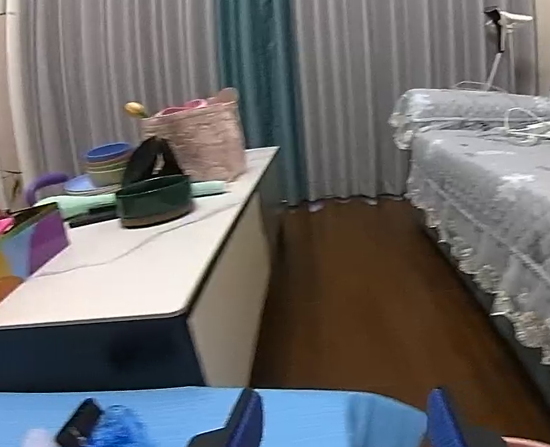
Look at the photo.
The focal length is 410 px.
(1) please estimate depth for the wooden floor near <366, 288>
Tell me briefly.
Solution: Depth: 1.23 meters.
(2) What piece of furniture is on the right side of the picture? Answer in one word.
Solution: Bed
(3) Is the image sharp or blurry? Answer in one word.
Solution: Blurry
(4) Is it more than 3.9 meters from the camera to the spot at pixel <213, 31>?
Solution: No.
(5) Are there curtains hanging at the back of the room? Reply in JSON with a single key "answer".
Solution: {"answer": "yes"}
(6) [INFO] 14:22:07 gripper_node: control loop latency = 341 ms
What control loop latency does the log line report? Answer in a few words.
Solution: 341 ms
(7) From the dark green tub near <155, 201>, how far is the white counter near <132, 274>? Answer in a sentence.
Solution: That's roughly 0.21 meters.
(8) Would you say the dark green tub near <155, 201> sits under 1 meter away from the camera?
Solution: Yes.
